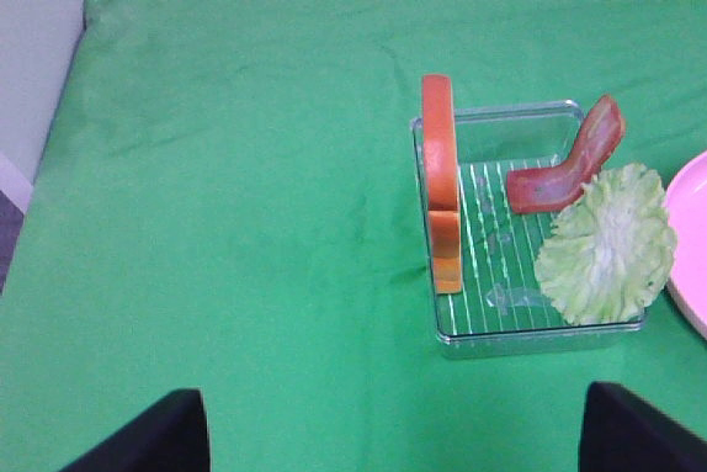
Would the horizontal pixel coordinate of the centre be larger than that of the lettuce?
no
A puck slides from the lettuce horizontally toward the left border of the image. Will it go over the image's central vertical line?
yes
